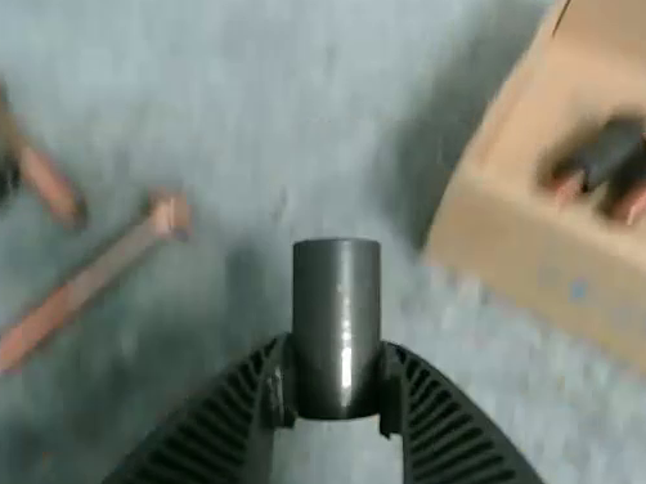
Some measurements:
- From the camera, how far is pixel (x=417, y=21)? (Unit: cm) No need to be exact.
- 26cm
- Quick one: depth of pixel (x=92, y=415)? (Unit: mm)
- 164mm
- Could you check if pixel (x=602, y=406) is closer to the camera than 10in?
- yes
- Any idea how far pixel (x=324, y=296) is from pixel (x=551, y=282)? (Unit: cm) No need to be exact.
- 8cm
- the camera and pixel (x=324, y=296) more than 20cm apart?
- no
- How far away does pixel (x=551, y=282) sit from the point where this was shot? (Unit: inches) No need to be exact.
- 6in
